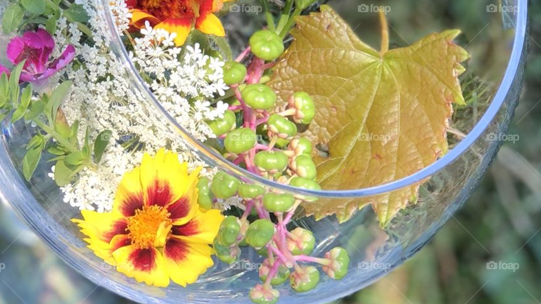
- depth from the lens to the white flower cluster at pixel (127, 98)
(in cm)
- Depth: 33.0 cm.
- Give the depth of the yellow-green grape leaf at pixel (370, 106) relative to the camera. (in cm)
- Estimated at 37.3 cm.
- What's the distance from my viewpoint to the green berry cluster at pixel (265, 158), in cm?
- That's 33.8 cm.
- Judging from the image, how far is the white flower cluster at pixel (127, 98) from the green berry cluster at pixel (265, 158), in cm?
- About 3.8 cm apart.
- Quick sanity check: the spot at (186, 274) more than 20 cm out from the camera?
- Yes.
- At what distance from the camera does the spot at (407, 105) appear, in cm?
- It's roughly 37.1 cm from the lens.
